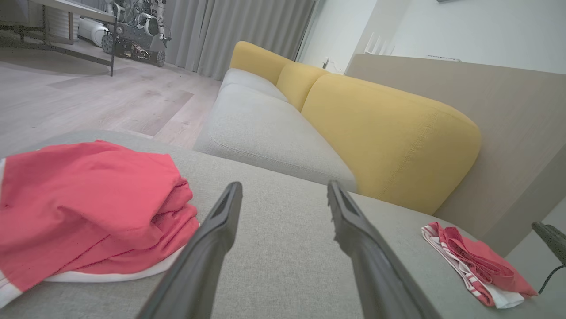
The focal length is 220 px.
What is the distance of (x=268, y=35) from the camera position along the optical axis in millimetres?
3299

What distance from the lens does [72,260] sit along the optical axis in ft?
0.55

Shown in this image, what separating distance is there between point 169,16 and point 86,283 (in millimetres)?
3875

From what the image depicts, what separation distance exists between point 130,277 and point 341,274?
23.4 cm

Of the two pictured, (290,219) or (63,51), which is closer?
(290,219)

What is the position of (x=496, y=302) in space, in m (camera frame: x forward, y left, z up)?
(0.326, -0.344, -0.215)

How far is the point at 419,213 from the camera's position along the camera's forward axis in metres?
0.64

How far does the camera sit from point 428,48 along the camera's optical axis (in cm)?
141.7

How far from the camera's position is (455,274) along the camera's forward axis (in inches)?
14.78

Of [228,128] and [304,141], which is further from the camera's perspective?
[304,141]

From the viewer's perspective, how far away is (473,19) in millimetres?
1153

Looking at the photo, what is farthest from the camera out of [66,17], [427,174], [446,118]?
[66,17]

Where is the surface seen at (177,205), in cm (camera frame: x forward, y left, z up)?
(24.0, 11.7, -4.1)

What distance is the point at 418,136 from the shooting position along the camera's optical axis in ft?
2.20

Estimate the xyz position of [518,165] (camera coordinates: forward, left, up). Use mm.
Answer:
(642, -735, 14)

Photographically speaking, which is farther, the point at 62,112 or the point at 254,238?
the point at 62,112

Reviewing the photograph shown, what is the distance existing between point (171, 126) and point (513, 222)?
1.68m

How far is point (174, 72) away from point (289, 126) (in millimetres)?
2610

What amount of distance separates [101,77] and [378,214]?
2.20 metres

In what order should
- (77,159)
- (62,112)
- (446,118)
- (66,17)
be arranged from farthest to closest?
(66,17) > (62,112) > (446,118) > (77,159)

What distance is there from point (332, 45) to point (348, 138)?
1.68 metres

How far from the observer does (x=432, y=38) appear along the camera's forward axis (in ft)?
4.59

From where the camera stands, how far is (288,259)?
0.883 ft
